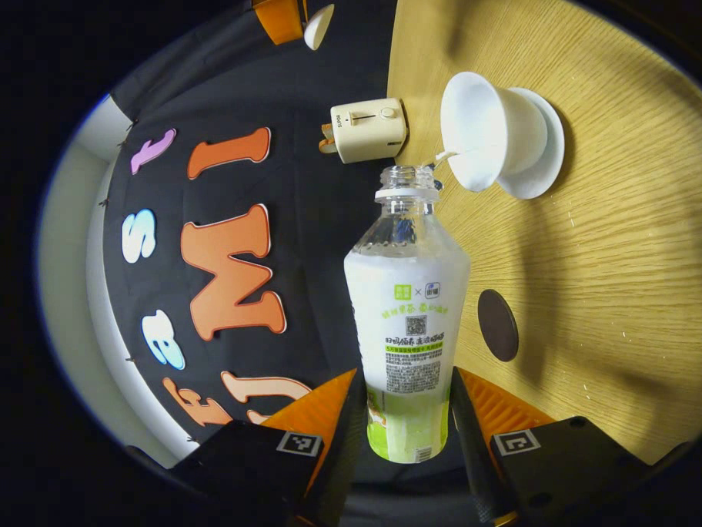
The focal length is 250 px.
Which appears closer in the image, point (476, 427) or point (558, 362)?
point (476, 427)

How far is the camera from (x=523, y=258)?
0.156m

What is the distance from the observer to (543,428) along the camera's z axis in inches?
1.90

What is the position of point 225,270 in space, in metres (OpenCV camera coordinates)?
(-0.350, 0.020, 0.617)

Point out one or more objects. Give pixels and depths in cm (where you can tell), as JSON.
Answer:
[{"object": "water bottle", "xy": [406, 310]}, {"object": "wooden table", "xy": [643, 279]}, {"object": "open teacup", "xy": [486, 136]}, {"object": "dark coaster", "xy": [497, 325], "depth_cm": 22.0}]

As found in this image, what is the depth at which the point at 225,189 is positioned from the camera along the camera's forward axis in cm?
62.9

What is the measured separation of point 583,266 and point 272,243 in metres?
0.631

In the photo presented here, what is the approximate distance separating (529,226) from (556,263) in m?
0.039

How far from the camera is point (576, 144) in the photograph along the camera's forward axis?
0.072 metres

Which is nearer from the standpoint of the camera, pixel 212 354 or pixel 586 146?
pixel 586 146

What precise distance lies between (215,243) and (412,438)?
2.277 feet

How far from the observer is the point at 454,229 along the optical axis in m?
0.299

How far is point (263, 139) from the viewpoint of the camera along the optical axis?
0.639 metres

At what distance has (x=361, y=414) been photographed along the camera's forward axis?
104 mm

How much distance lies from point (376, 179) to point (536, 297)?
566 mm

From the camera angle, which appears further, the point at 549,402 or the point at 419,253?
the point at 549,402

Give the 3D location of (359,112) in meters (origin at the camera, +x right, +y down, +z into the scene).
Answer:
(-0.003, -0.351, 0.418)

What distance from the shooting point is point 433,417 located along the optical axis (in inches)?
4.03
